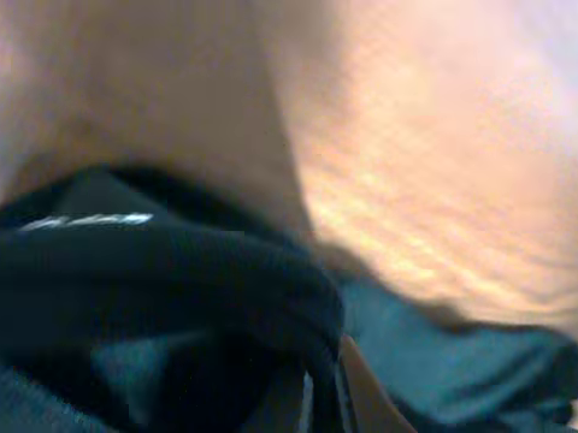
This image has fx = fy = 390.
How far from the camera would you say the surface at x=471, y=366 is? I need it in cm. It's 30.1 cm away.
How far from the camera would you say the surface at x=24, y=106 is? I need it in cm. It's 14.0 cm away.
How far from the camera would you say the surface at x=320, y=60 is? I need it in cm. It's 19.0 cm away.
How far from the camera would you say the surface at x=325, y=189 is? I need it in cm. It's 20.7 cm away.
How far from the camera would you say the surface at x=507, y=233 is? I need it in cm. It's 30.0 cm away.
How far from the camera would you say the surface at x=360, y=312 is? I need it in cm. It's 23.0 cm away.
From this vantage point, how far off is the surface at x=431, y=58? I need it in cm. Its depth is about 22.5 cm.
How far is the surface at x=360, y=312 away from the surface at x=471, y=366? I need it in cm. Just about 14.1 cm.
